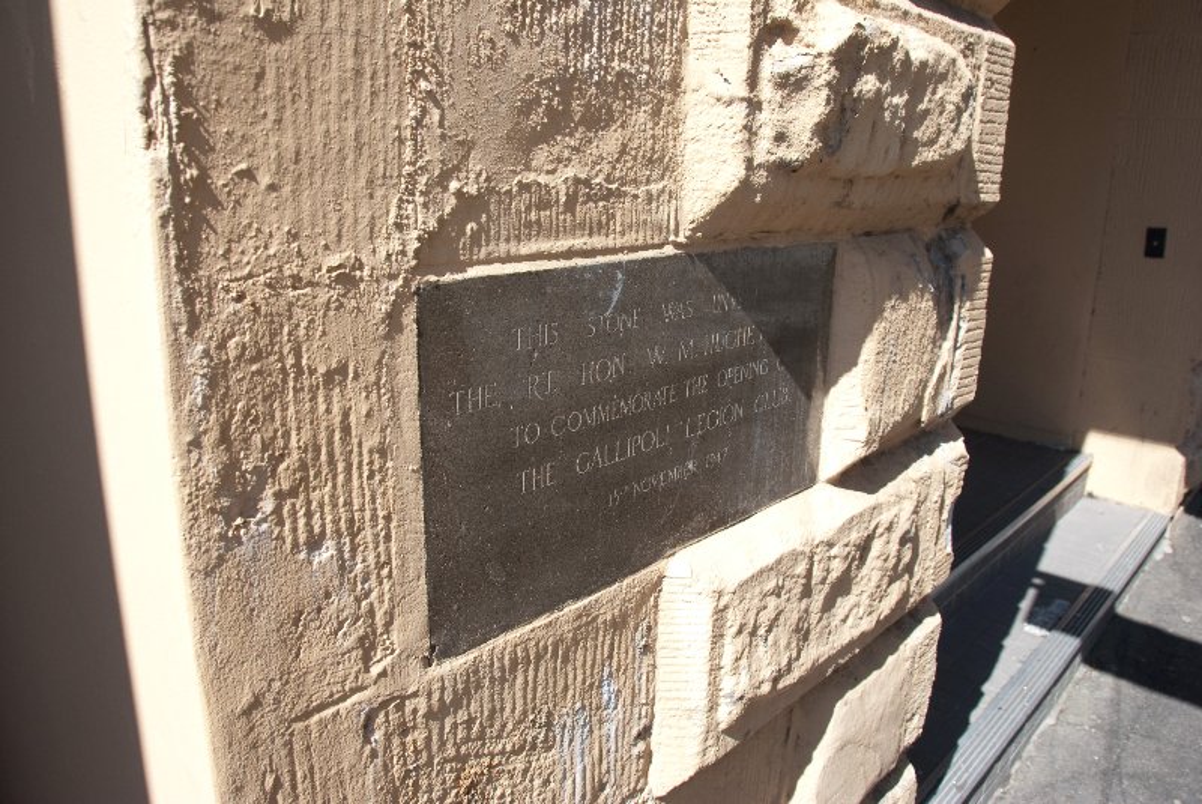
[request] What's the camera's distance to pixel (400, 648)?
1: 7.7 feet 2: 4.5 feet 3: 2.6 feet
[reply] 2: 4.5 feet
[request] Range to the dark stone plaque @ (607, 420)?
1: 2.3 feet 2: 5.0 feet 3: 3.4 feet
[reply] 2: 5.0 feet
[request] What depth would a depth sensor at the camera report for the sandstone block @ (795, 598)?
1: 3.9 feet 2: 5.9 feet
[reply] 2: 5.9 feet
[request] Camera distance of pixel (688, 123)?
1: 7.6 feet 2: 5.1 feet
[reply] 2: 5.1 feet
[request] How far from the camera would you say pixel (693, 316) is?
1: 5.3 feet 2: 10.2 feet
[reply] 1: 5.3 feet
